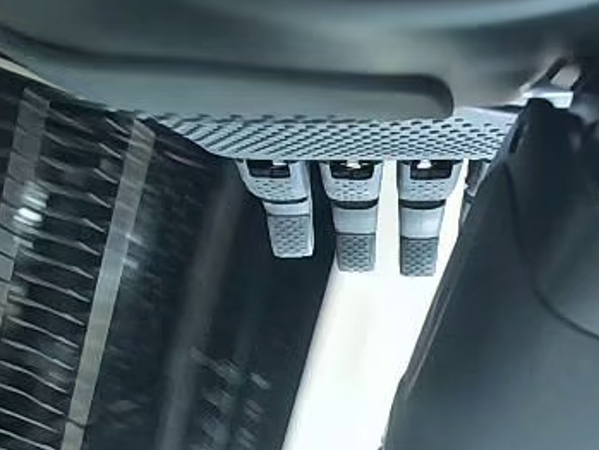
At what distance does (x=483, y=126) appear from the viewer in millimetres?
89

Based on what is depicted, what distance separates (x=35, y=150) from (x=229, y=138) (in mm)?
448

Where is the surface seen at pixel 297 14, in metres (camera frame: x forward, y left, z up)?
(0.053, 0.000, 0.020)

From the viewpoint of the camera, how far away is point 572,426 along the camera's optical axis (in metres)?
0.062

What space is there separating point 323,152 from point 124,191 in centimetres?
38.5

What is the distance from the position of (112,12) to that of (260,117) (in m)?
0.024

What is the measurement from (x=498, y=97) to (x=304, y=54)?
2.4 cm

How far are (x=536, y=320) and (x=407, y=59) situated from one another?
34 mm

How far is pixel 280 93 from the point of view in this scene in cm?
6.4

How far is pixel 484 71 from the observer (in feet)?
0.190

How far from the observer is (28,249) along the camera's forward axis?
50.2 cm

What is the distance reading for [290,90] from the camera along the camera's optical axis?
6.3 centimetres

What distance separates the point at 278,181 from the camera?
0.498 ft

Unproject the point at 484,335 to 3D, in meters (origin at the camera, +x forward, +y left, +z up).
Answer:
(0.065, -0.024, -0.015)

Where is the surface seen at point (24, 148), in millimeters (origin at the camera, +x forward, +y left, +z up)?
(501, 230, 63)

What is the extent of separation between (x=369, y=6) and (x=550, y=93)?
0.026 m

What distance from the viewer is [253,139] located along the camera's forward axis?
10.4cm

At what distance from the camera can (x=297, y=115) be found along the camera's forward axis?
0.069m
